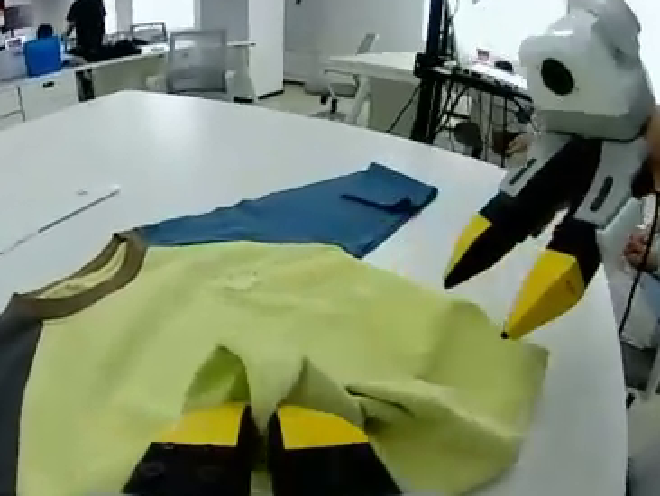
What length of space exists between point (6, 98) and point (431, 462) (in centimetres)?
243.7

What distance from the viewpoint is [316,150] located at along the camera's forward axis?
575 mm

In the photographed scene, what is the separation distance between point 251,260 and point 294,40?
206.29 inches

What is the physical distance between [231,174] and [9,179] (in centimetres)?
35.4

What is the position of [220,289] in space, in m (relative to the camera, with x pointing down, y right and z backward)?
(0.032, -0.083, -0.281)

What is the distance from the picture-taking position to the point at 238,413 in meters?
0.101

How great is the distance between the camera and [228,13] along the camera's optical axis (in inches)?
143.60

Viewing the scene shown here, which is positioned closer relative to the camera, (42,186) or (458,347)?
(458,347)

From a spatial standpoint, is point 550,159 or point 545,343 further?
point 545,343

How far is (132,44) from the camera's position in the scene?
228.8cm

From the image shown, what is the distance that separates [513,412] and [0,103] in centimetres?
245.4

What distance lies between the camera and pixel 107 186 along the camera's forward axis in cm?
41.5

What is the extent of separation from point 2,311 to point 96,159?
34.2cm

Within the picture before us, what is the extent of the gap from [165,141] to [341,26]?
15.311 feet

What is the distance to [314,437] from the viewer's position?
9.2cm

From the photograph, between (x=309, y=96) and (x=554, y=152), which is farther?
(x=309, y=96)

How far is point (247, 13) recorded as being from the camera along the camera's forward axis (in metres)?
3.569

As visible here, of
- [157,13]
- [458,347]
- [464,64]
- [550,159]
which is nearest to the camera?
[550,159]

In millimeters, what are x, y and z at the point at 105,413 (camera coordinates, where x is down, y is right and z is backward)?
(96, -123, -173)

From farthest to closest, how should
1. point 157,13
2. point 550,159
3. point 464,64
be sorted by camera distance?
point 157,13, point 464,64, point 550,159

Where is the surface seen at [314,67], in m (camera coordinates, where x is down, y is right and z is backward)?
(-2.437, -0.127, -4.769)

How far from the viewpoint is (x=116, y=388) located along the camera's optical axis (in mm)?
190

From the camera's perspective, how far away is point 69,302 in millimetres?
237
